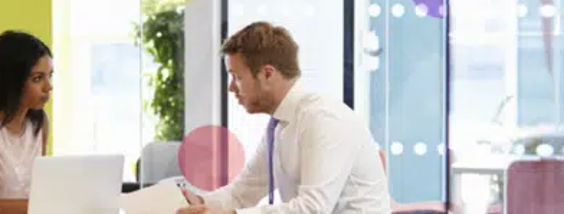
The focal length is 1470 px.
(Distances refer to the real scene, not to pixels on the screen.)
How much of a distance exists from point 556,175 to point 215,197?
1772 mm

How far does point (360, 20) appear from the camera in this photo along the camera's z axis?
19.2 feet

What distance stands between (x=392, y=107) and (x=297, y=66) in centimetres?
165

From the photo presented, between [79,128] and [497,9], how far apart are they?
3.79m

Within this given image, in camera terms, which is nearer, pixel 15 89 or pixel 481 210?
pixel 15 89

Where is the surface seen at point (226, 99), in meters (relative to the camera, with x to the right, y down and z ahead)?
(-0.22, -0.03, 5.82)

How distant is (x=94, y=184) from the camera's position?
4.36 m

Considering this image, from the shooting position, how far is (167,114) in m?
5.78

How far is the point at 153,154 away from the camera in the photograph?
5794 mm

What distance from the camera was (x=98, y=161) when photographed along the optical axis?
170 inches

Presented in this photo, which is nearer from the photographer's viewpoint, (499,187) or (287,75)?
(287,75)

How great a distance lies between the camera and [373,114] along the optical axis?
585cm

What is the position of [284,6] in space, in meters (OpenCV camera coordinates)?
(0.01, -0.40, 5.82)

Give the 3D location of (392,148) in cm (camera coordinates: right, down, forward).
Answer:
(44, 17, 587)

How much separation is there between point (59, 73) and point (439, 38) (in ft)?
12.1

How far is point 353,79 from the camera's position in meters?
5.84

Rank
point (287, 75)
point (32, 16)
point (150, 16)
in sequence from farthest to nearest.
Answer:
point (32, 16)
point (150, 16)
point (287, 75)

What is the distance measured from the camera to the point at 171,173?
5786 millimetres

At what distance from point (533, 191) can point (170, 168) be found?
4.68 ft

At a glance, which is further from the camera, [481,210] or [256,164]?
[481,210]

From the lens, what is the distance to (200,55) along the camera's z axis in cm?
579

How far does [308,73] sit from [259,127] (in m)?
0.29

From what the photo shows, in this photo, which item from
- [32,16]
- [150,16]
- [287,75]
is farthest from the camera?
[32,16]
